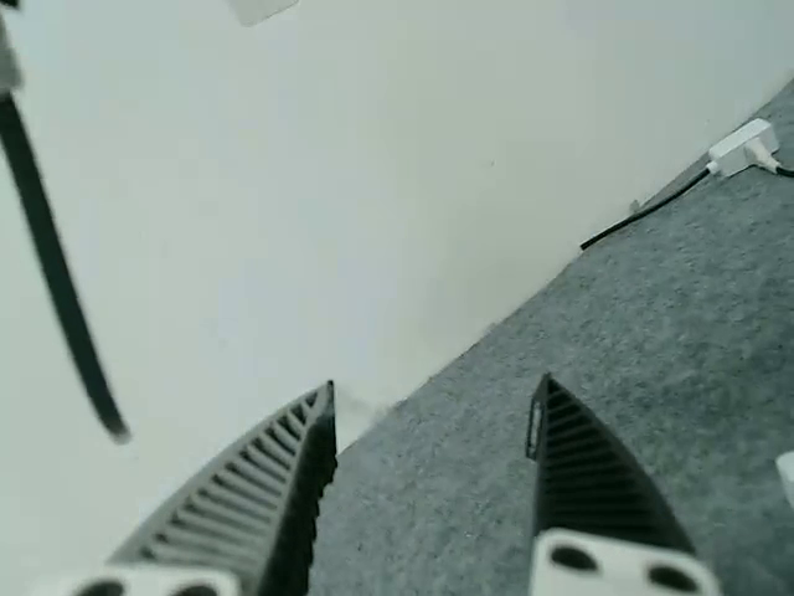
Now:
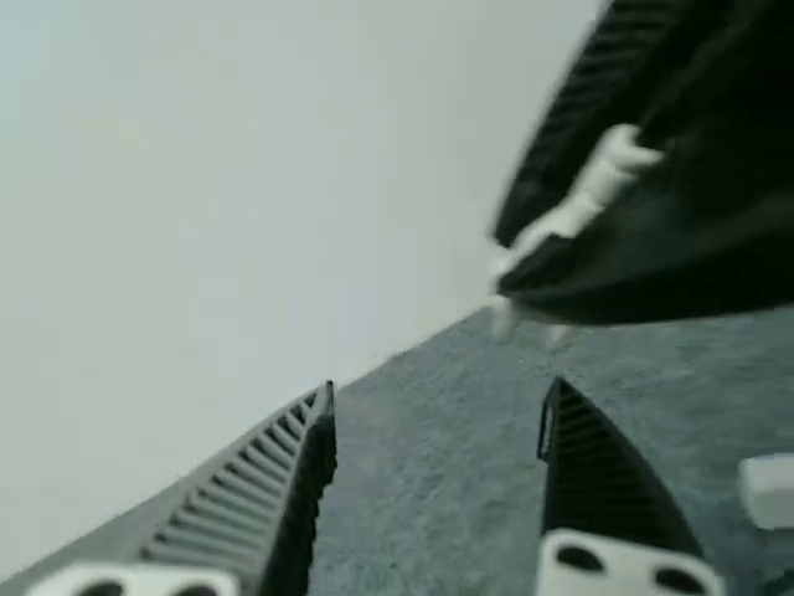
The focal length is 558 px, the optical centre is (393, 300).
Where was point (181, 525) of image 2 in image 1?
on the gripper
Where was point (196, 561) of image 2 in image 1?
on the gripper
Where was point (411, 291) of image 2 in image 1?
[399, 337]
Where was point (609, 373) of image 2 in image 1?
[613, 387]
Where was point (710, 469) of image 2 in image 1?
[739, 477]
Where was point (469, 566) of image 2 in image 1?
out of view
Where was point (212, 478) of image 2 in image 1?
on the gripper
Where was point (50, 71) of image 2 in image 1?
out of view
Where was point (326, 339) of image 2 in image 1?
hidden
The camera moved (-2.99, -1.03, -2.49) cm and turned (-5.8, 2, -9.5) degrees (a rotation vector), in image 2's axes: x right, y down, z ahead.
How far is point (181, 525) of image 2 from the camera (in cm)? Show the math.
In image 1: it moves with the camera, so can't triangulate
Estimated depth ~ 8.3 cm
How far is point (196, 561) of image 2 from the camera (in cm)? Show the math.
In image 1: it moves with the camera, so can't triangulate
Estimated depth ~ 7.7 cm
